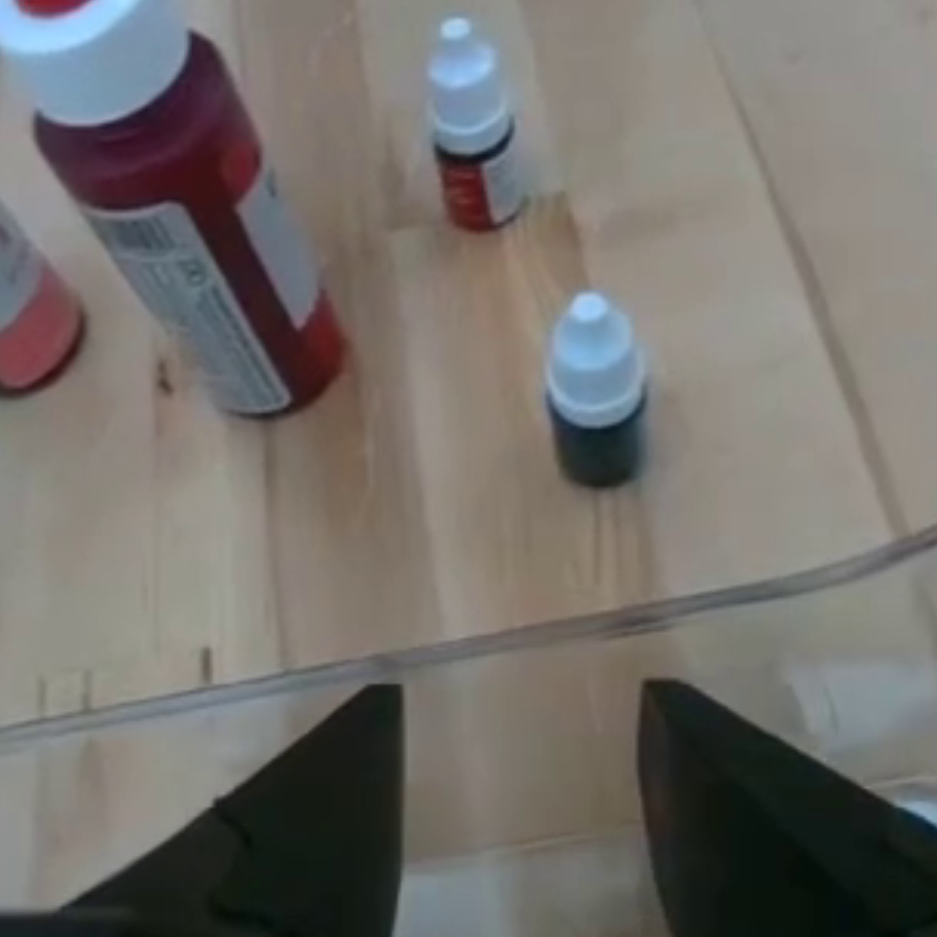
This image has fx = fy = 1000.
(1) Were the photo printed and hung upside down on a wall, which of the small dark bottle located at (599, 383) or the small white-capped bottle located at (482, 177) would be seen nearer the ceiling?
Solution: The small dark bottle
(2) When a scanner sweeps this picture from top to bottom, does it reach the small dark bottle located at (599, 383) earlier than the small white-capped bottle located at (482, 177)?
Solution: No
